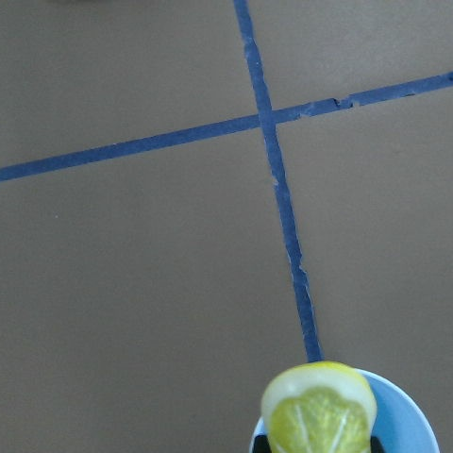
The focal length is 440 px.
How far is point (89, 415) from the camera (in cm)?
26.8
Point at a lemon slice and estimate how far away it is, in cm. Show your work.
Pixel: (318, 406)
Endpoints: (261, 407), (376, 407)
Size in pixels = 376 − 261 = 115 px
Real size ≈ 3.6 cm
Depth = focal length × real size / size in pixels = 440 × 3.6 / 115 = 13.8 cm
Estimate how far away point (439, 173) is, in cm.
28.3
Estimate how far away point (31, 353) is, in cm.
27.7
